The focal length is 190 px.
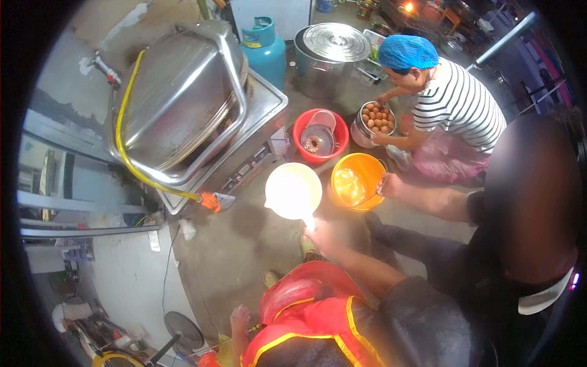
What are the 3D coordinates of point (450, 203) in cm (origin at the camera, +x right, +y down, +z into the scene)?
(46.9, 5.5, 47.5)

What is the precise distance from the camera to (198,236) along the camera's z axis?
3.974 ft

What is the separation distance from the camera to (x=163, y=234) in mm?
1149

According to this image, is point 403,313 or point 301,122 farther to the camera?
point 301,122

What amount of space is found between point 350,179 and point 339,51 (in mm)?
889

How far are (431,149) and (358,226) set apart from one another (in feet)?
2.317

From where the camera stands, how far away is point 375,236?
1236 millimetres

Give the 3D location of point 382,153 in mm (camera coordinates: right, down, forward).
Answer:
(624, -261, 1411)

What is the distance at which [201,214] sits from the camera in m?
1.210

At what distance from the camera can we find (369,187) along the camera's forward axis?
1142 mm

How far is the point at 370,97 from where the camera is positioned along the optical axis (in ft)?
4.710

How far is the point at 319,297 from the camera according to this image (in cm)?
38.8

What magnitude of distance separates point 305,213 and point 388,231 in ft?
2.730

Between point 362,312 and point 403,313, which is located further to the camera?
point 362,312

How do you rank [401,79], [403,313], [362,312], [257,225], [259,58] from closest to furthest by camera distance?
[403,313], [362,312], [401,79], [259,58], [257,225]

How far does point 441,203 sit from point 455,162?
0.337 metres

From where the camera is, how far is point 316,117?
112.6 centimetres

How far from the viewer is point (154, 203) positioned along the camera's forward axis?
111.2 cm

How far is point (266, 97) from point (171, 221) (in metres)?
1.184

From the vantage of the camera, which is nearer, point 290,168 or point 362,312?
point 362,312

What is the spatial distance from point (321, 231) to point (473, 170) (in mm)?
720

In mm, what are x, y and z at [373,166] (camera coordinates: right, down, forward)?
(387, -112, 1014)

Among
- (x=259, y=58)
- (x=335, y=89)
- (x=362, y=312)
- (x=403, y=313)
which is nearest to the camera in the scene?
(x=403, y=313)
